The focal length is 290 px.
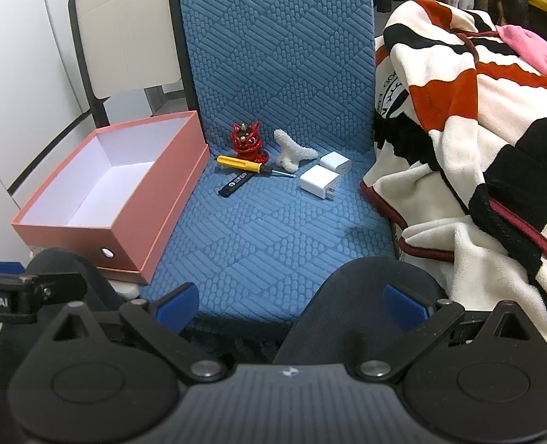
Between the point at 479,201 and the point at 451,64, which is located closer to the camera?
the point at 479,201

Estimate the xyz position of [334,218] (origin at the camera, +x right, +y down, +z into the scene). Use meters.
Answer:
(0.096, -0.006, 0.445)

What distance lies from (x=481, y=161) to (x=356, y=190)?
26.5 centimetres

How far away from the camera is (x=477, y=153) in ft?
0.727

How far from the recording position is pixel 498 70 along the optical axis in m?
0.301

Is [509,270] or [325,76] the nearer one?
[509,270]

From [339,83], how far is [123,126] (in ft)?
1.612

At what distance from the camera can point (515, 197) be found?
6.85 inches

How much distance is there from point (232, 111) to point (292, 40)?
0.633 ft

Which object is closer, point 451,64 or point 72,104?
point 451,64

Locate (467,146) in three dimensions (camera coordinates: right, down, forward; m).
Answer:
(0.191, -0.073, 0.231)

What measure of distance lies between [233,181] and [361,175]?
24.0cm

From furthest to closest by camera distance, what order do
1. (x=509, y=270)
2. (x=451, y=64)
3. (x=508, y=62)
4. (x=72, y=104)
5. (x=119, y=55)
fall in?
1. (x=72, y=104)
2. (x=119, y=55)
3. (x=508, y=62)
4. (x=451, y=64)
5. (x=509, y=270)

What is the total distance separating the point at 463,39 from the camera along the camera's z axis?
387 millimetres

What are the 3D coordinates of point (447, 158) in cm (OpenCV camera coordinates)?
(16.7, -6.0, 23.6)

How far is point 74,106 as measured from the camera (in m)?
0.669

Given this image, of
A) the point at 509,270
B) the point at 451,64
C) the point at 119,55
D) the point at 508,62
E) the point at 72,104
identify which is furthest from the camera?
the point at 72,104

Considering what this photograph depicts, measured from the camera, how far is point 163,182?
439 mm

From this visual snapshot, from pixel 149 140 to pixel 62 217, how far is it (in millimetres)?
273

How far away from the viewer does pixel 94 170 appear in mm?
620

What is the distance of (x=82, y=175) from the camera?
57.9cm

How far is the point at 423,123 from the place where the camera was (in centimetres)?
29.2

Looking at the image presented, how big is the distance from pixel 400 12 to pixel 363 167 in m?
0.341
